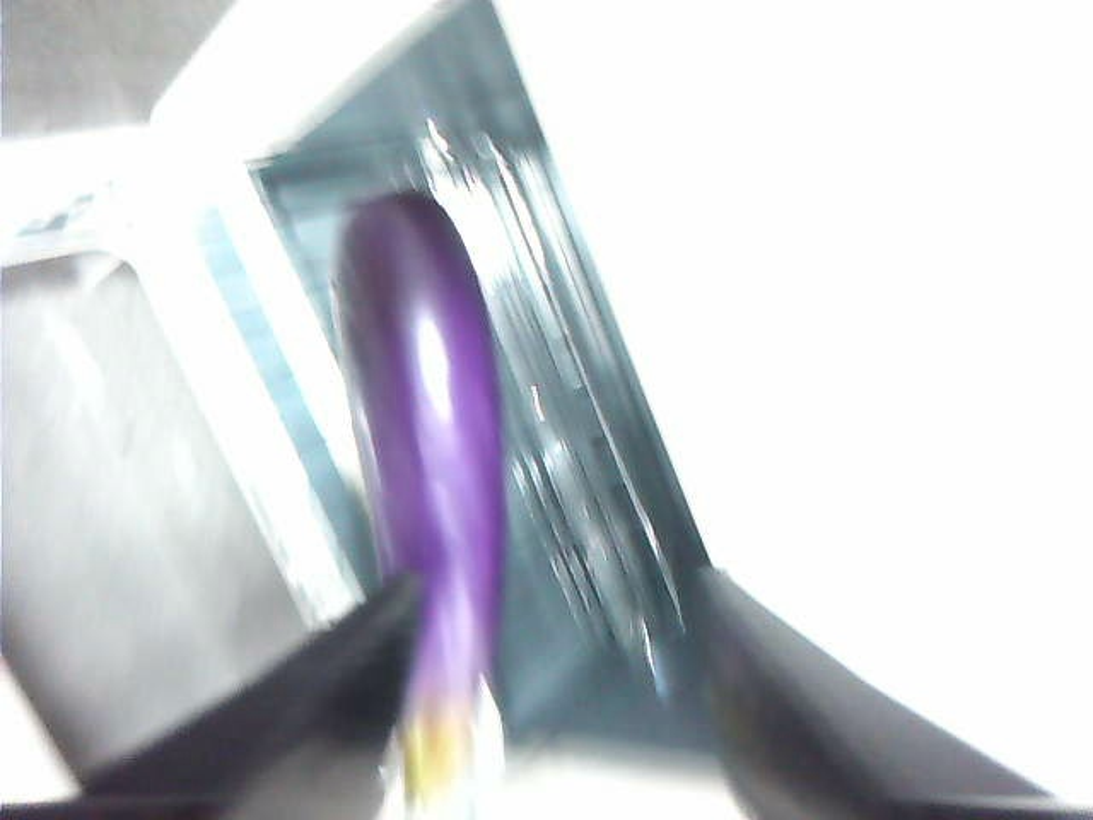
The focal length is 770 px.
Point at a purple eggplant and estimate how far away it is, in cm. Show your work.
Pixel: (419, 366)
Endpoints: (393, 196), (472, 712)
Apparent size = sqrt((472 - 393)^2 + (712 - 196)^2) = 522 px
True size ≈ 11.9 cm
Distance = focal length * true size / apparent size = 770 * 11.9 / 522 = 17.6 cm
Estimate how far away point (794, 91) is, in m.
0.146
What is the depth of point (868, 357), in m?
0.156
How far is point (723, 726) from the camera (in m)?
0.103
